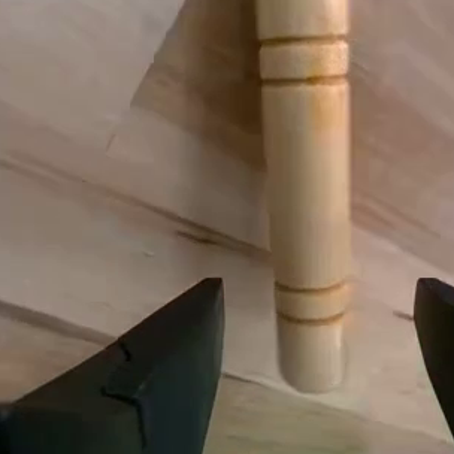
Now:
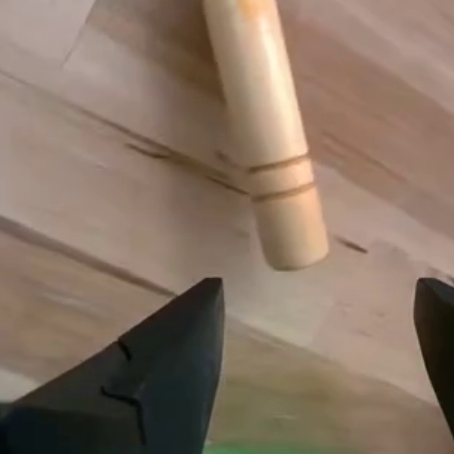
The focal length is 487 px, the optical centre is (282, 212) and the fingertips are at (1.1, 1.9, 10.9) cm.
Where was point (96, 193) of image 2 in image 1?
[138, 282]
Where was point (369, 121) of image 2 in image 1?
[438, 196]
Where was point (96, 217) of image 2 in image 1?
[137, 305]
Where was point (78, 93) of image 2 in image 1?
[120, 178]
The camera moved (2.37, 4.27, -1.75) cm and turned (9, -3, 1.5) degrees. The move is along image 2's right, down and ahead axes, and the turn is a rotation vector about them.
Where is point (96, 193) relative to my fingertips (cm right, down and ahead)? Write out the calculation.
Same point in image 1: (138, 282)
Lens distortion: small
With the camera's turn undone = (138, 282) rotated by (-9, 3, -1.5) degrees = (164, 365)
Parallax in y = 365 − 193 = 172 px
Pixels from centre = 365 − 212 = 153 px
Depth = (focal length × move down − pixels from centre × move ahead) ÷ parallax = (487 × 4.27 − 153 × (-1.75)) ÷ 172 = (2079.49 − (-267.75)) ÷ 172 = 2347.24 ÷ 172 = 13.6 cm
Right of the camera = (x − centre x) × depth ÷ focal length = (96 − 282) × 13.6 ÷ 487 = -5.2 cm
Down from the camera = (y − centre y) × depth ÷ focal length = (193 − 212) × 13.6 ÷ 487 = -0.5 cm
From the fingertips = (right, down, depth) − fingertips = (-5.2, -0.5, 13.6) − (1.1, 1.9, 10.9) = (-6.3, -2.4, 2.7) cm
Between the fingers? no
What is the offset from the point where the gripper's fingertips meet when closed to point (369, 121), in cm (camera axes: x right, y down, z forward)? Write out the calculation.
Same point in image 1: (438, 196)
Lens distortion: small
With the camera's turn undone = (438, 196) rotated by (-9, 3, -1.5) degrees = (468, 269)
Parallax in y = 269 − 121 = 148 px
Pixels from centre = 269 − 212 = 57 px
Depth = (focal length × move down − pixels from centre × move ahead) ÷ parallax = (487 × 4.27 − 57 × (-1.75)) ÷ 148 = (2079.49 − (-99.75)) ÷ 148 = 2179.24 ÷ 148 = 14.7 cm
Right of the camera = (x − centre x) × depth ÷ focal length = (369 − 282) × 14.7 ÷ 487 = 2.6 cm
Down from the camera = (y − centre y) × depth ÷ focal length = (121 − 212) × 14.7 ÷ 487 = -2.7 cm
From the fingertips = (right, down, depth) − fingertips = (2.6, -2.7, 14.7) − (1.1, 1.9, 10.9) = (1.5, -4.6, 3.8) cm
Between the fingers? no
